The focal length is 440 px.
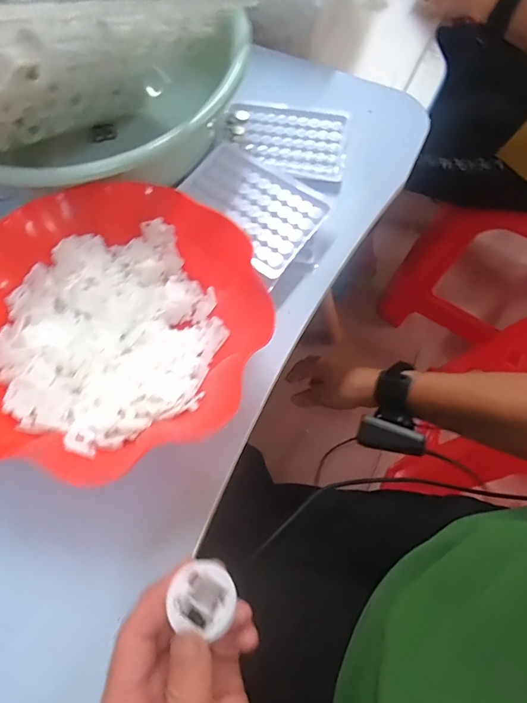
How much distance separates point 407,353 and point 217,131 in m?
0.892

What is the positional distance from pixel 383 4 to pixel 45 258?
61.3cm

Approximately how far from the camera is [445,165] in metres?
0.711

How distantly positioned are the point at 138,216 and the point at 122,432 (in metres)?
0.179

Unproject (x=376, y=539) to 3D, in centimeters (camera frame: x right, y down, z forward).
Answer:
(10.9, 18.0, 42.1)

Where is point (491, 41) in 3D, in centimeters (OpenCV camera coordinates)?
(29.5, -40.0, 56.8)

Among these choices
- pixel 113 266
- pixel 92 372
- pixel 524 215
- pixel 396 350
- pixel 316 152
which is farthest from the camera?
pixel 396 350

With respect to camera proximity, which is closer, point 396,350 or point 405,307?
point 405,307

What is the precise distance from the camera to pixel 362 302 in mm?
1217

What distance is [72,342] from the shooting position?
1.070ft

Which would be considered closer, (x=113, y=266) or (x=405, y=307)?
(x=113, y=266)

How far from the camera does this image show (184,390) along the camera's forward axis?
326 mm

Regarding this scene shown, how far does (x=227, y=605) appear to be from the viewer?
216mm

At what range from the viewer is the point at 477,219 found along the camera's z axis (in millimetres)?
790

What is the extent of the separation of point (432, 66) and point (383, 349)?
2.296ft

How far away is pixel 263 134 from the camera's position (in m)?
0.454

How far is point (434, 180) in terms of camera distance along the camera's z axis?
2.468 ft

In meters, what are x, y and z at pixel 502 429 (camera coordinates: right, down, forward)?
(0.215, 0.070, 0.394)

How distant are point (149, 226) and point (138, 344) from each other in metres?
0.098

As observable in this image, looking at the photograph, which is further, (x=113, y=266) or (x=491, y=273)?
(x=491, y=273)

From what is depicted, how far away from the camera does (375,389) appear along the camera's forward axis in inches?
19.06

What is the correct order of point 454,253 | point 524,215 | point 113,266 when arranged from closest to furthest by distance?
point 113,266 < point 524,215 < point 454,253

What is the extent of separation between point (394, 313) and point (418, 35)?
0.588 meters
